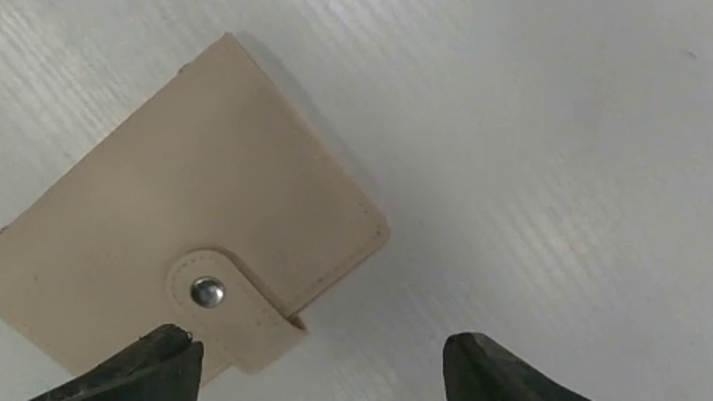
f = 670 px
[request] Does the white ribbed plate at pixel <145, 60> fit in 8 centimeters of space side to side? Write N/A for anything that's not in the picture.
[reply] N/A
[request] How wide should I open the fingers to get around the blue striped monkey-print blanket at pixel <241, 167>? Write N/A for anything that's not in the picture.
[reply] N/A
